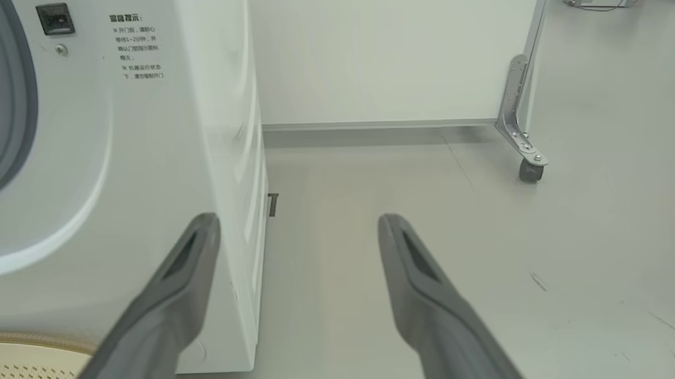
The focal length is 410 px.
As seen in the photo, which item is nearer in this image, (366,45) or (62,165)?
(62,165)

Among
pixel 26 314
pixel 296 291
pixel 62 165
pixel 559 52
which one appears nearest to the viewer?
pixel 62 165

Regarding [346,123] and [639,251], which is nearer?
[639,251]

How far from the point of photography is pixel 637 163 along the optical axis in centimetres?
97.0

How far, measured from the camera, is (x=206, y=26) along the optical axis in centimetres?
30.0

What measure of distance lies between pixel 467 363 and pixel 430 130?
1.047 m

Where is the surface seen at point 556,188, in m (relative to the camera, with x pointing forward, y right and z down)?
(0.884, 0.437, -0.002)

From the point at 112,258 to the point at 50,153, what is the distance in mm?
108

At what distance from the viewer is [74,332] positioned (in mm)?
404

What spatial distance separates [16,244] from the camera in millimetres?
346

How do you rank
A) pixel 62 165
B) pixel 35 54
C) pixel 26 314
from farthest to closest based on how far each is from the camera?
pixel 26 314 > pixel 62 165 > pixel 35 54

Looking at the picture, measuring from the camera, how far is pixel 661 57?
1.567 m

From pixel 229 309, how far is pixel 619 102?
50.16 inches

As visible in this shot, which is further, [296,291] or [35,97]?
[296,291]

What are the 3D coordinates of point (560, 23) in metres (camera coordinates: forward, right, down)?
(1.945, 0.991, -0.746)

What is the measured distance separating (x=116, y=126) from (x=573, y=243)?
74.7 cm

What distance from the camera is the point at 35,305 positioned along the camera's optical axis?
0.375 metres

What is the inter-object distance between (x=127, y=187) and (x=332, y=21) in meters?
0.626

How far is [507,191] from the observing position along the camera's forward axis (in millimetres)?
870

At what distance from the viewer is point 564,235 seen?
76.9 cm

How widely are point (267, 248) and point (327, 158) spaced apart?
323 millimetres

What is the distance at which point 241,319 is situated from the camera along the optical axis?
0.425 metres

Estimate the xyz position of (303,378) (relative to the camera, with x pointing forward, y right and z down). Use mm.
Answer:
(512, -44, 238)
